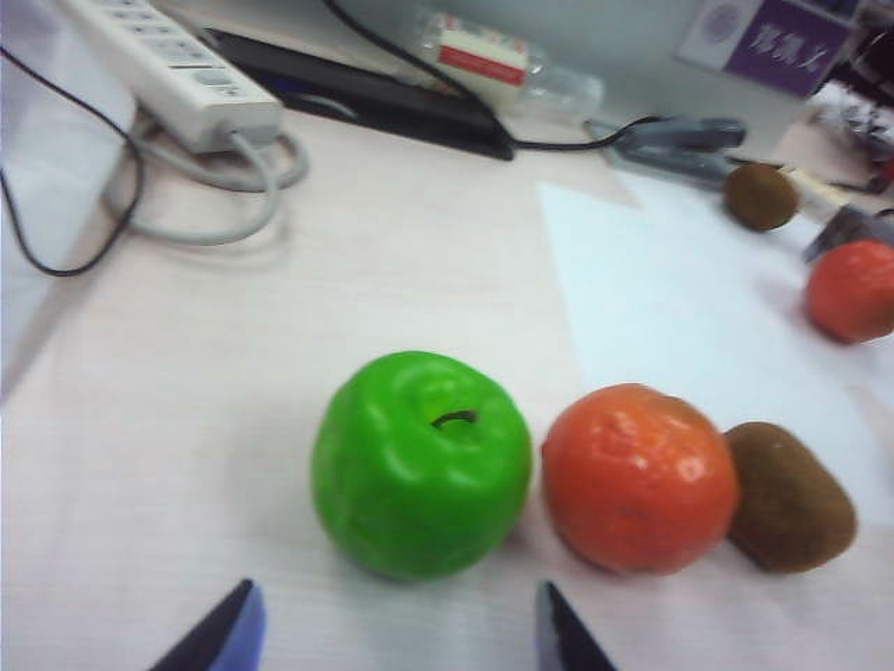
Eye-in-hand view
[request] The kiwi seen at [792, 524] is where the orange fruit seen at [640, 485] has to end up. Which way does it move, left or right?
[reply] Right
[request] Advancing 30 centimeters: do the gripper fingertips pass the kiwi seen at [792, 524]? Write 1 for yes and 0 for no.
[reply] 1
